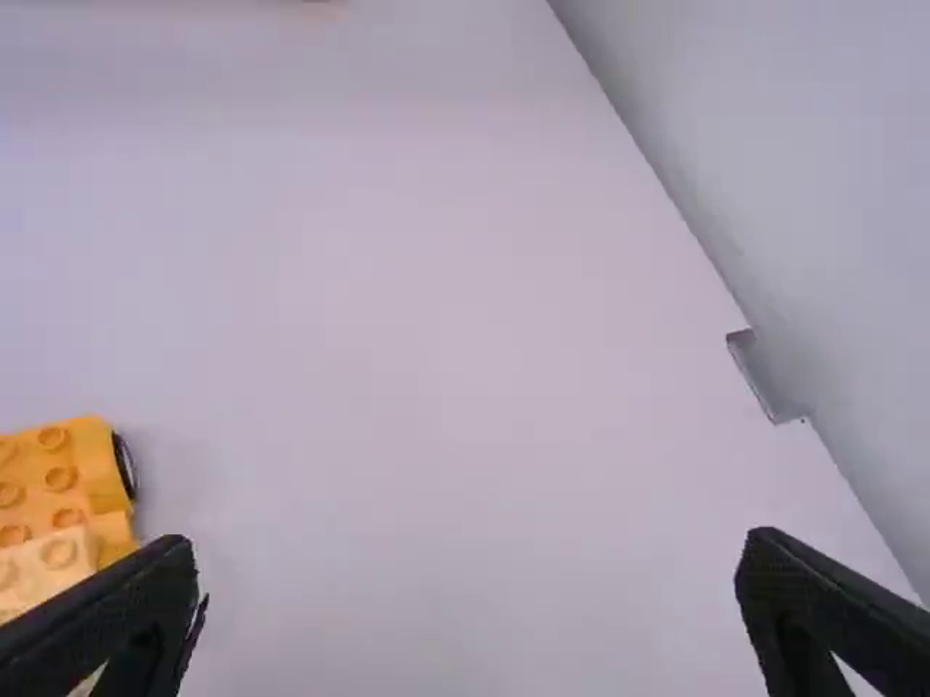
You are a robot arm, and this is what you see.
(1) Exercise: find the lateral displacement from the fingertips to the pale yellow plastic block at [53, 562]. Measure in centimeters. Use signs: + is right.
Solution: -13.3
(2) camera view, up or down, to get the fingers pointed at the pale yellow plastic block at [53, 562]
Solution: down
